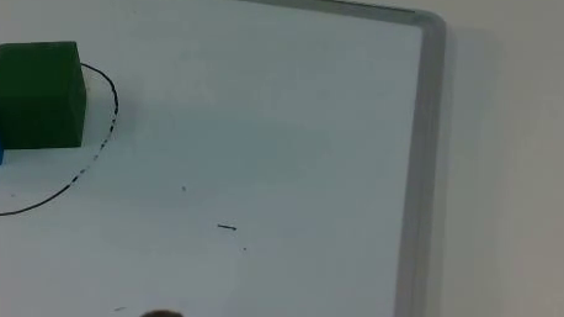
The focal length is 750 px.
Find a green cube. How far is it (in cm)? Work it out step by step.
Pixel: (37, 95)
Endpoints: (35, 42), (39, 148)
Apparent size = √((39 - 35)² + (148 - 42)²) = 106 px
Actual size ≈ 6.7 cm
Distance from the camera = focal length · actual size / apparent size = 750 · 6.7 / 106 = 47.4 cm
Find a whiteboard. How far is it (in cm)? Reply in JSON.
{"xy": [267, 153], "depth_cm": 48.2}
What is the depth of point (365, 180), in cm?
46.6
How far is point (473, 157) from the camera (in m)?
0.481
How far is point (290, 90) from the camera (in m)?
0.519
